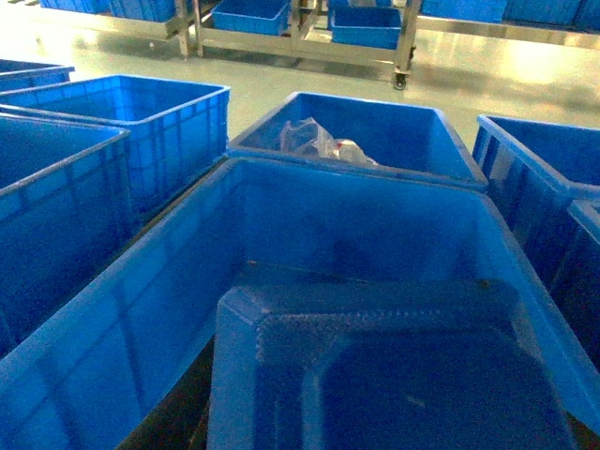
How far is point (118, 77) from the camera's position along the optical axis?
0.94 metres

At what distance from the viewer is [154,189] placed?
0.67 m

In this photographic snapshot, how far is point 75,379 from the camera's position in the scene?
0.751ft

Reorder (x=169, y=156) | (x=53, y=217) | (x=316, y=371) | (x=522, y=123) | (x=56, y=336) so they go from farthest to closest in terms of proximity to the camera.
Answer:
(x=522, y=123)
(x=169, y=156)
(x=53, y=217)
(x=56, y=336)
(x=316, y=371)

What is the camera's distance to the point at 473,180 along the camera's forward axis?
1.571 feet

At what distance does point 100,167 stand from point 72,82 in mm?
486

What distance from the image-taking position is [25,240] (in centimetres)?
38.9

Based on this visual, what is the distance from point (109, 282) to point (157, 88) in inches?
32.68

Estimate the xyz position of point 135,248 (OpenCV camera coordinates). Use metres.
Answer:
(-0.134, 0.011, 0.291)

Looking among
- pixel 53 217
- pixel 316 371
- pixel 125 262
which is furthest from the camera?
pixel 53 217

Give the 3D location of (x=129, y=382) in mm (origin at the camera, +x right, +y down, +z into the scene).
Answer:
(-138, 115, 292)

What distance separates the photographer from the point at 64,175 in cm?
42.6

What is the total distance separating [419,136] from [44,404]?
852 mm

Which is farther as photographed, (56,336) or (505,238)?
(505,238)

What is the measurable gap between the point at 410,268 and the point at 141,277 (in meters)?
0.35

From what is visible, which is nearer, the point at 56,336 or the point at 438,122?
the point at 56,336

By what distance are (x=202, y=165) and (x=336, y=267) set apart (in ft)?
1.54

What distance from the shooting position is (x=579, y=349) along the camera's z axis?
0.785 ft

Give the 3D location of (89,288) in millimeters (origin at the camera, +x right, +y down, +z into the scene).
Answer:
(-143, 35, 246)

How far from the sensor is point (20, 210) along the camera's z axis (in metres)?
0.38

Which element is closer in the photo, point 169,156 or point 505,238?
point 505,238

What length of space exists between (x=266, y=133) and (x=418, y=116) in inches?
15.71

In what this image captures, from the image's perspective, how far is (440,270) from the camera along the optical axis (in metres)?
0.50
